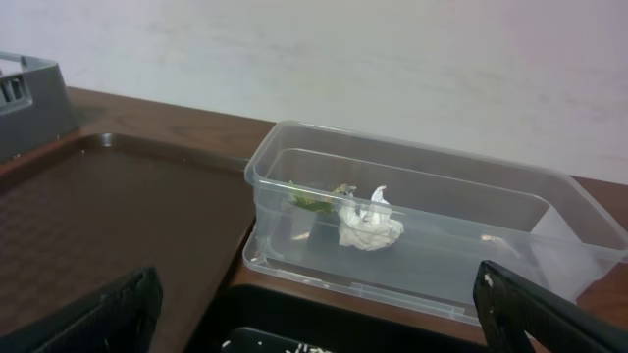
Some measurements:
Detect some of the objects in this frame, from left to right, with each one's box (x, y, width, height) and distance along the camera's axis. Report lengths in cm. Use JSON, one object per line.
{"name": "brown tray", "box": [0, 134, 254, 218], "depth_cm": 33.9}
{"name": "gray plastic crate", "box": [0, 51, 78, 112], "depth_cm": 45.1}
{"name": "black tray", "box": [185, 285, 303, 68], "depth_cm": 25.1}
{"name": "clear plastic container", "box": [244, 122, 384, 202], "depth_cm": 37.7}
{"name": "green leaf", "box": [291, 190, 42, 23], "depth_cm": 26.7}
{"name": "crumpled white tissue", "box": [338, 186, 66, 65], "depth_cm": 27.1}

